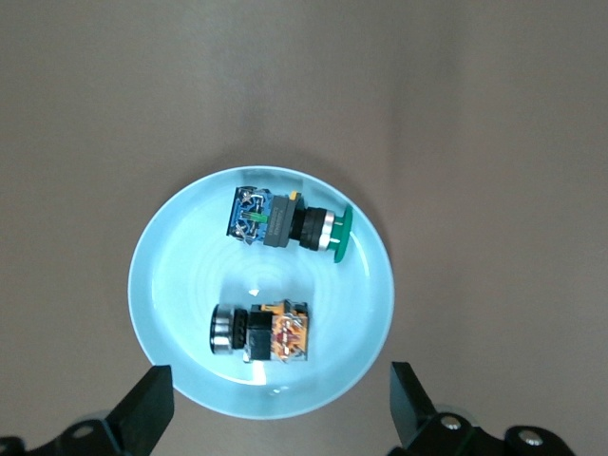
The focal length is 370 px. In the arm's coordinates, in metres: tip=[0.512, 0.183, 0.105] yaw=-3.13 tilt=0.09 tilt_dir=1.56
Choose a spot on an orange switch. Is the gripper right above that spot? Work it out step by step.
Orange switch: at (268, 332)
Going straight down, the gripper lands at: (293, 288)
Offset right in the image ≈ -0.016 m
Offset up in the image ≈ -0.021 m
Image right, in the arm's axes = (cos(yaw), sin(yaw)) = (cos(-3.13), sin(-3.13)) = (-1.000, -0.012)
Image up, in the arm's axes = (-sin(yaw), cos(yaw)) = (0.012, -1.000)
Move = offset right × image right + offset up × image up = -0.016 × (-1.000, -0.012) + (-0.021) × (0.012, -1.000) = (0.016, 0.021) m
Target = tip + move = (0.512, 0.183) + (0.016, 0.021) = (0.528, 0.204) m
Length of the move = √(0.016² + 0.021²) = 0.026 m
Lined up (within 0.02 m)? 0.026 ≥ 0.02, so no
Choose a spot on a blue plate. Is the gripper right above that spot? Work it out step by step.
Blue plate: at (185, 275)
Going straight down, the gripper lands at: (293, 288)
Offset right in the image ≈ -0.079 m
Offset up in the image ≈ 0.012 m
Image right, in the arm's axes = (cos(yaw), sin(yaw)) = (cos(-3.13), sin(-3.13)) = (-1.000, -0.012)
Image up, in the arm's axes = (-sin(yaw), cos(yaw)) = (0.012, -1.000)
Move = offset right × image right + offset up × image up = -0.079 × (-1.000, -0.012) + 0.012 × (0.012, -1.000) = (0.079, -0.011) m
Target = tip + move = (0.512, 0.183) + (0.079, -0.011) = (0.591, 0.172) m
Length of the move = √(0.079² + (-0.011)²) = 0.080 m
Lined up (within 0.02 m)? 0.080 ≥ 0.02, so no
